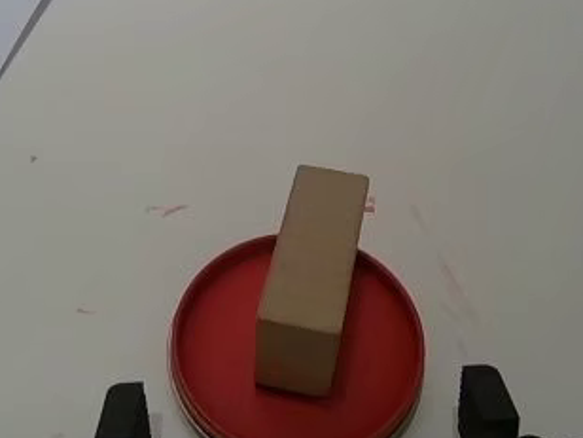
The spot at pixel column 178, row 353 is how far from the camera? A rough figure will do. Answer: 19 centimetres.
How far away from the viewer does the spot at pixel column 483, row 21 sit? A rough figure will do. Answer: 29 centimetres.
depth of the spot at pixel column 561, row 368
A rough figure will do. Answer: 21 centimetres.
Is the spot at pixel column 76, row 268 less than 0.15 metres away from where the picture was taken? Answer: No.
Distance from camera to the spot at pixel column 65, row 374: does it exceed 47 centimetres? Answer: No.
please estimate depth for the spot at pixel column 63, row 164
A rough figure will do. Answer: 24 centimetres.
